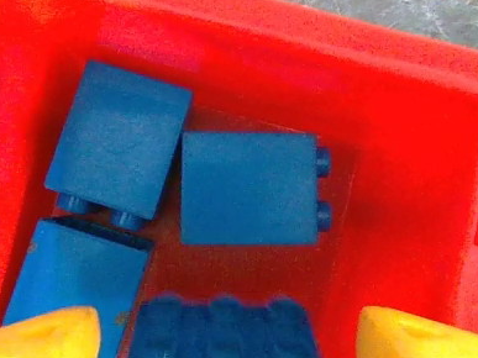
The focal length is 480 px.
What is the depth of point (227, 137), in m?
0.136
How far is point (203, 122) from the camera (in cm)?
16.6
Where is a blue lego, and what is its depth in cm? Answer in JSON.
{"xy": [250, 183], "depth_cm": 13.4}
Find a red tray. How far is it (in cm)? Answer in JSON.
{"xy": [423, 119], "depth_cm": 10.9}
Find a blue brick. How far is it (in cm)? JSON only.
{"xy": [82, 263], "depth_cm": 13.0}
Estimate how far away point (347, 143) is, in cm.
16.2
